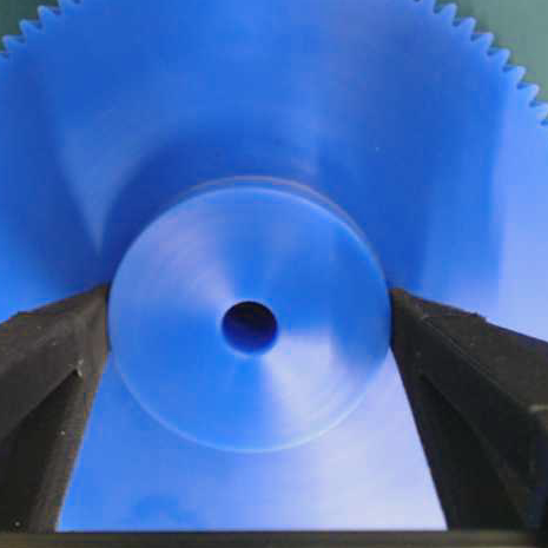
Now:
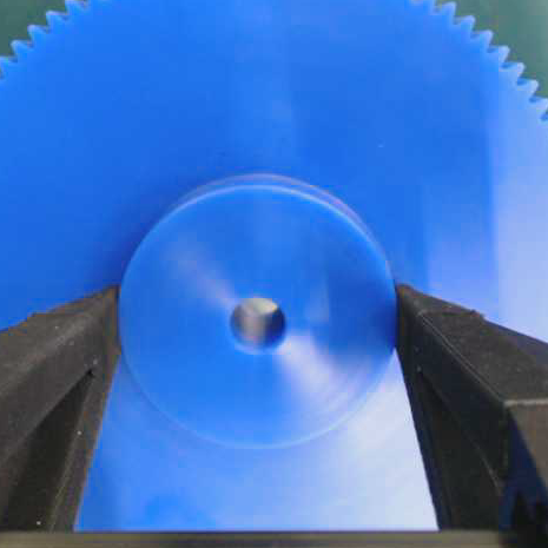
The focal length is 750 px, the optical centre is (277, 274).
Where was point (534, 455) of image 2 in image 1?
on the gripper
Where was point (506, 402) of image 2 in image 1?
on the gripper
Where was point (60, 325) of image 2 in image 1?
moved
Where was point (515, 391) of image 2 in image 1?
on the gripper
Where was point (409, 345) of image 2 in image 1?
on the gripper
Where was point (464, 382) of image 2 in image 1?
on the gripper
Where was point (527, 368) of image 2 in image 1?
on the gripper
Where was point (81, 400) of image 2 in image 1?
on the gripper
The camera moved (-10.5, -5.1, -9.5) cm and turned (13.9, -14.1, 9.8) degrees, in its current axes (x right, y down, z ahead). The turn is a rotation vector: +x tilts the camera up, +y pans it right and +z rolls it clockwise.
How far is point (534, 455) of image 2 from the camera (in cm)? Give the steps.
In image 1: it moves with the camera, so can't triangulate
Estimated depth ≈ 8.9 cm
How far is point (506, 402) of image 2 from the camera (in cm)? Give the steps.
In image 1: it moves with the camera, so can't triangulate
Estimated depth ≈ 9.8 cm
